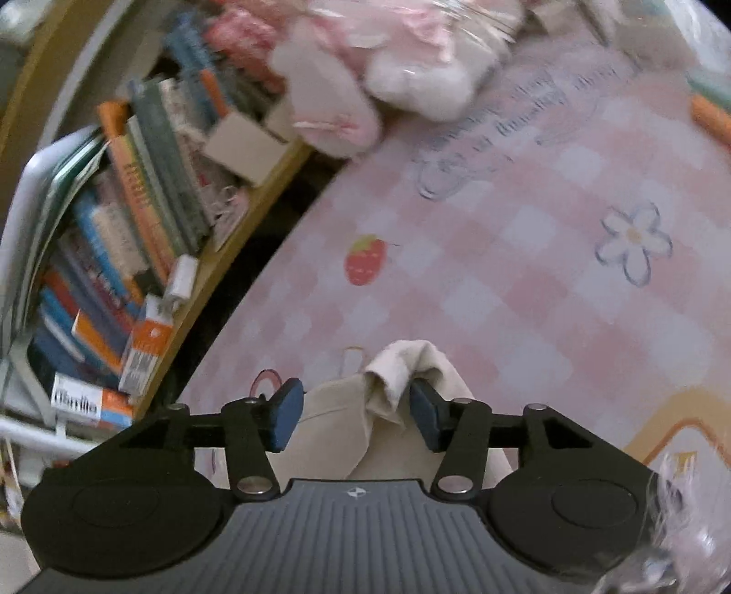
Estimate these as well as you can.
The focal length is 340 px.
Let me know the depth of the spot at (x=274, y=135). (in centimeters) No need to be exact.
Somewhere near 30 cm.
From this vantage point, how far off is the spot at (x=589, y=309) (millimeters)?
I'd say 126 mm.
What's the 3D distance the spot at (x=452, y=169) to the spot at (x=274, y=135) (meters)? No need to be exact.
0.18 m
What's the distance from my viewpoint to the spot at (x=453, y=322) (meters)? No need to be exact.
Depth: 0.18 m.
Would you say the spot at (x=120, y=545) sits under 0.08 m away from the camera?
yes
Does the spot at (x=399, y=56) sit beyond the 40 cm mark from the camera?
no
